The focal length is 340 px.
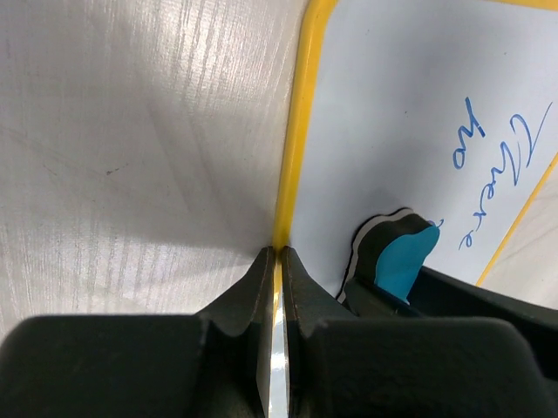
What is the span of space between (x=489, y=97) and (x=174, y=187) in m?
0.145

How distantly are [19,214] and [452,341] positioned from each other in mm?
109

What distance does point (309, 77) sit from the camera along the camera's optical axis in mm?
107

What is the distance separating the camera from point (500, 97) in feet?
0.524

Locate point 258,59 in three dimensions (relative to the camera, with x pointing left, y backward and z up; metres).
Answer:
(0.007, -0.098, 0.045)

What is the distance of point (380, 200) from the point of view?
0.159 meters

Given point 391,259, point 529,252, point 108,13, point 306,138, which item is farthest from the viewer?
point 529,252

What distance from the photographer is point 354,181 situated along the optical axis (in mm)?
144

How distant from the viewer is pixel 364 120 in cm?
12.8

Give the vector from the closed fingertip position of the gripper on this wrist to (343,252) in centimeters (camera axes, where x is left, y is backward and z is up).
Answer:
(-3.3, -2.0, -0.1)

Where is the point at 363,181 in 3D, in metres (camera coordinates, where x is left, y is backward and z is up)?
(-0.035, -0.146, 0.014)

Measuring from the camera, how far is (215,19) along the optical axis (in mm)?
88

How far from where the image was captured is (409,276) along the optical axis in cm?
17.0

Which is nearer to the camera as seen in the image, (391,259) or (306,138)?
(306,138)

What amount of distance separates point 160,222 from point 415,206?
0.125m

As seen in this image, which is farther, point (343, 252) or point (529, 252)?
point (529, 252)

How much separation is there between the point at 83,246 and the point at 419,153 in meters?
0.139

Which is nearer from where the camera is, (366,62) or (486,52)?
(366,62)

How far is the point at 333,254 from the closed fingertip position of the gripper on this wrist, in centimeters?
3.2

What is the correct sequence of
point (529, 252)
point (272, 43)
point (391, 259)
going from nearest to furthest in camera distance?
point (272, 43) → point (391, 259) → point (529, 252)

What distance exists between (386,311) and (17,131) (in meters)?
0.141

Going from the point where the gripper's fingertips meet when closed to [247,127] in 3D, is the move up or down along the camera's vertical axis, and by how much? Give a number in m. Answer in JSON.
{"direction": "up", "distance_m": 0.045}

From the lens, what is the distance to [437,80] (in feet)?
0.439

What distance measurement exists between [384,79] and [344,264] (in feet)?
0.301

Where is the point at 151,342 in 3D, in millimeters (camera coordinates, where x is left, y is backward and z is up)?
(12, -31, -12)

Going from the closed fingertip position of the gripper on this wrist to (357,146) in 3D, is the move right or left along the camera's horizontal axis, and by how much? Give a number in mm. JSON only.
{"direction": "right", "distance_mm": 31}

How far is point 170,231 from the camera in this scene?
12.0 centimetres
